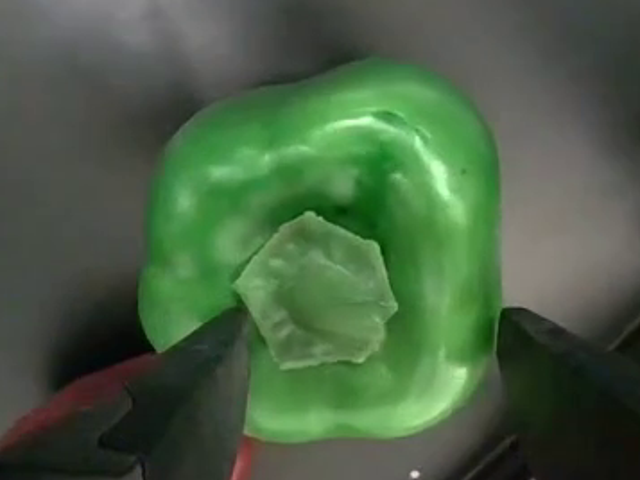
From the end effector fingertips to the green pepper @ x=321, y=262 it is 20 mm.
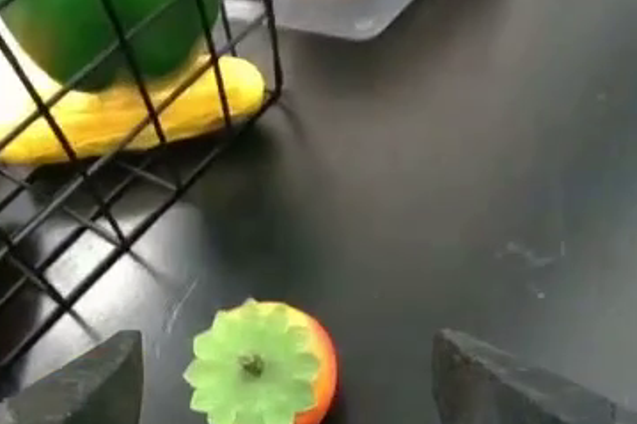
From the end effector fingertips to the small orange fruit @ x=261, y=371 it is 17 mm.
